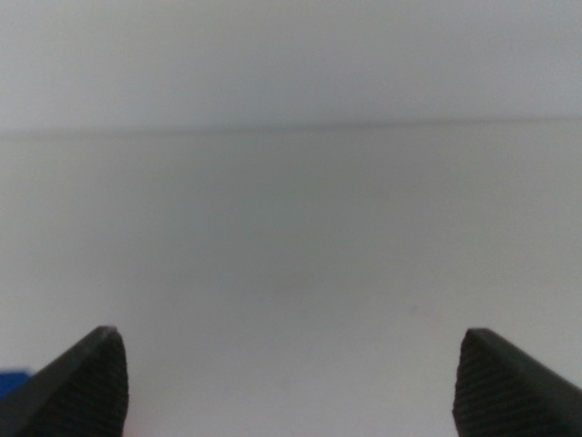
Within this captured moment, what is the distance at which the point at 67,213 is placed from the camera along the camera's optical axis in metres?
0.597

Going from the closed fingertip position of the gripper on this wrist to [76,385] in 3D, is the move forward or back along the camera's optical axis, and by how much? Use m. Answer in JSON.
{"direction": "back", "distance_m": 0.028}

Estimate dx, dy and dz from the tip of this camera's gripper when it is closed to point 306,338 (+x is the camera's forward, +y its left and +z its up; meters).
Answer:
(0.365, -0.013, -0.074)

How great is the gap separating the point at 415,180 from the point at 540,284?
0.518 feet

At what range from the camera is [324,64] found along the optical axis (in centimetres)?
57.4

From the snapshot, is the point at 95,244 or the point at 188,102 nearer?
the point at 95,244

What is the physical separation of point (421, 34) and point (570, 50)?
0.471ft

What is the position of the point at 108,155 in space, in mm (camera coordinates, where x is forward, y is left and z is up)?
(648, 219, 75)

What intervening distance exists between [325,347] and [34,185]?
0.387 meters

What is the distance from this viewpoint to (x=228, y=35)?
55.1cm

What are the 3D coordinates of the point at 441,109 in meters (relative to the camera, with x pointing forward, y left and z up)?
(0.612, -0.165, 0.119)

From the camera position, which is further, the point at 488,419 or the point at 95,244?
the point at 95,244

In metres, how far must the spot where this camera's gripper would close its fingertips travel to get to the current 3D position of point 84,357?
0.044

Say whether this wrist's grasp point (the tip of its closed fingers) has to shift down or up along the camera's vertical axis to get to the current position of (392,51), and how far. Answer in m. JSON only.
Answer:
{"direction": "up", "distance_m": 0.198}

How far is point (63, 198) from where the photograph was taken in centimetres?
61.0

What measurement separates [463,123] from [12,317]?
20.12 inches

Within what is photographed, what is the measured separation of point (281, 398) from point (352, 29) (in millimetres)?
349

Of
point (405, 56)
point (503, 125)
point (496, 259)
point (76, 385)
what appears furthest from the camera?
point (503, 125)

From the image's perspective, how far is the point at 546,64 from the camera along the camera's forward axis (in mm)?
559

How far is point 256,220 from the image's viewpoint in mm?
576

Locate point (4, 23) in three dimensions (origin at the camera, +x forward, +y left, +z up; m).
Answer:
(0.552, 0.294, 0.200)

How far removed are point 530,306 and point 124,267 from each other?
383mm

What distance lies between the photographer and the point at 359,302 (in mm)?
502

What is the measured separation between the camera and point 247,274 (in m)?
0.535

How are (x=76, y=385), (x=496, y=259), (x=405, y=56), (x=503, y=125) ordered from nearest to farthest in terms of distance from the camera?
(x=76, y=385), (x=496, y=259), (x=405, y=56), (x=503, y=125)

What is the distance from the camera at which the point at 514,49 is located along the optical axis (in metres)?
0.548
